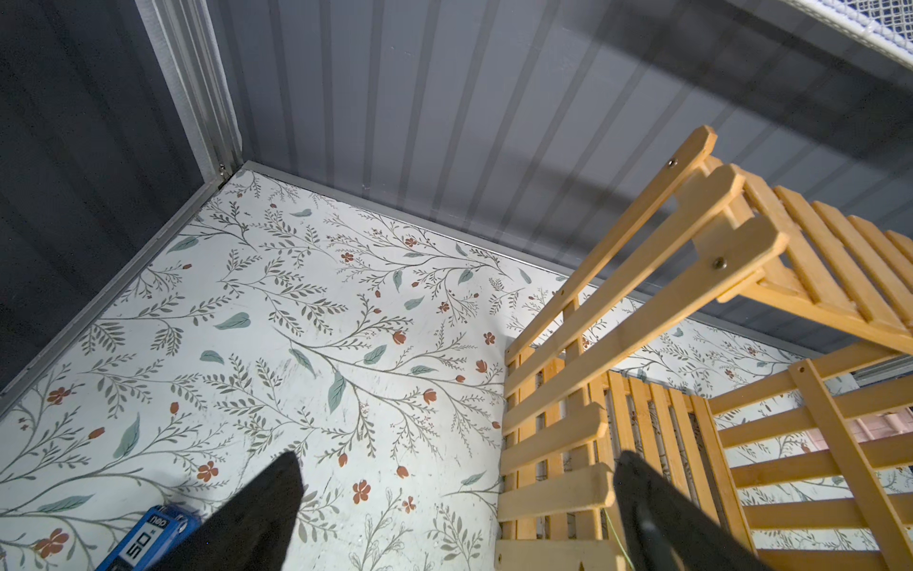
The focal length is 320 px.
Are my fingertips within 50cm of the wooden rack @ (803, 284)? Yes.
